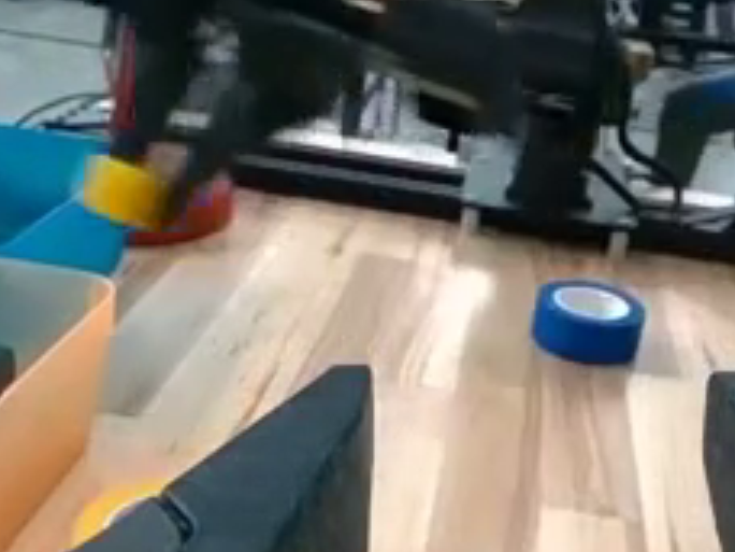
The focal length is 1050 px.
### What's the camera's distance to point (401, 492)? Round it.
45 cm

### Can you tell me which is farther away, point (207, 366) or point (323, 485)?
Point (207, 366)

### Verify: point (352, 33) has smaller depth from the camera than point (433, 369). Write 1 for yes and 0 for no.
1

